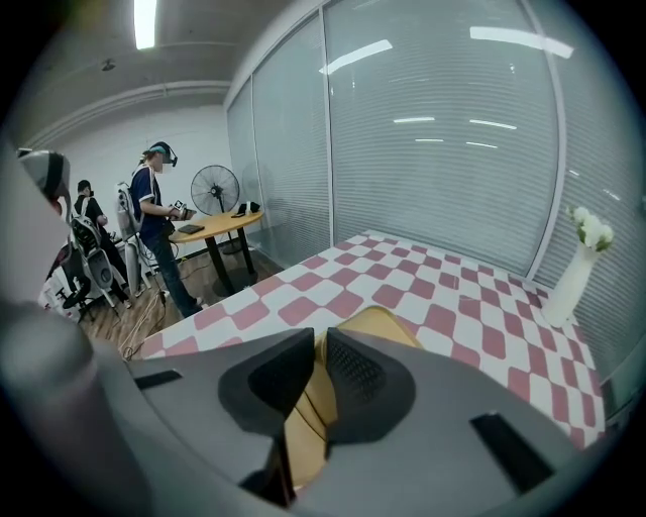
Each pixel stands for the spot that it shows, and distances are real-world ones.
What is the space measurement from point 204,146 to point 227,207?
1.128 metres

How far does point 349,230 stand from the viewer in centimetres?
93.5

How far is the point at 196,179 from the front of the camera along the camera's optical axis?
1.725 metres

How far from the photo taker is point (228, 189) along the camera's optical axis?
2060 millimetres

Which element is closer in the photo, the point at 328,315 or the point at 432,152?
the point at 328,315

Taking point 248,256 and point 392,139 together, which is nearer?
point 392,139

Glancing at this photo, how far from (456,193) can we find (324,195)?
0.742m

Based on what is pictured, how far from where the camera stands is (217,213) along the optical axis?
2.096 meters

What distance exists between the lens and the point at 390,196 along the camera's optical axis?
679mm

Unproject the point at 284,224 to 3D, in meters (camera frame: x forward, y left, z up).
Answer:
(1.498, 0.404, 0.304)

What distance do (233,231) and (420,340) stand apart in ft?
10.190

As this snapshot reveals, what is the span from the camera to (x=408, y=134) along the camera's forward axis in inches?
19.67

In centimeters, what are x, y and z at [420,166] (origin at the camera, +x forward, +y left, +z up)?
(52.6, -40.6, 37.4)

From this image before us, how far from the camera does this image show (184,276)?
173.9cm

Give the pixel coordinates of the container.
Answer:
[382, 326]

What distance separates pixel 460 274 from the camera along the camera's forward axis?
0.406 meters

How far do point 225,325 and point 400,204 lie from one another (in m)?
0.794

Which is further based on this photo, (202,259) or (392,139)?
(202,259)
